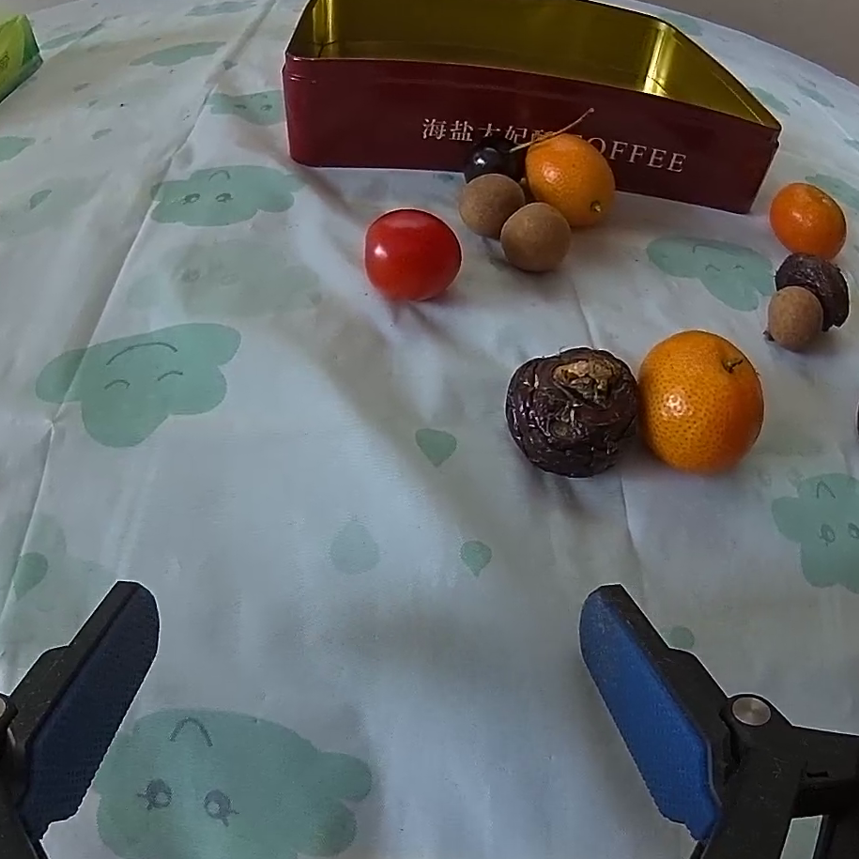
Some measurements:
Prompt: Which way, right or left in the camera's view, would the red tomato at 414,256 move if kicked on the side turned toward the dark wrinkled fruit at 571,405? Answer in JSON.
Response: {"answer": "left"}

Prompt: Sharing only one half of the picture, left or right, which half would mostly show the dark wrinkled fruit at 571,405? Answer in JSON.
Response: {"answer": "right"}

